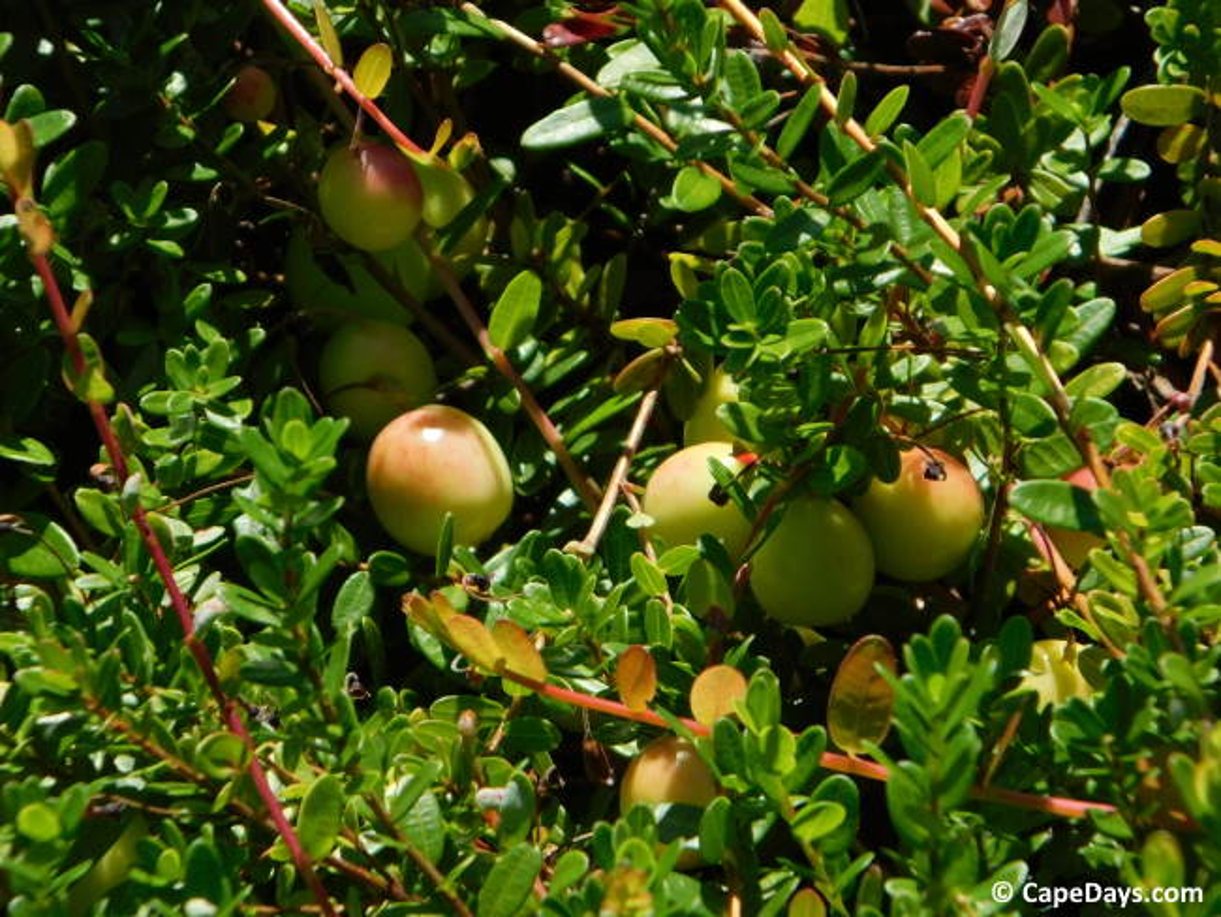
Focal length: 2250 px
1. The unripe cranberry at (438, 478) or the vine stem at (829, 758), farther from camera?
The unripe cranberry.
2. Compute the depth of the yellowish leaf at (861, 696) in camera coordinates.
About 0.228 metres.
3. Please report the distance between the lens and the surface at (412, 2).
About 0.291 metres.
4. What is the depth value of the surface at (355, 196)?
About 0.281 metres.
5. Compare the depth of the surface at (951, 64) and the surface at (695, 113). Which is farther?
The surface at (951, 64).
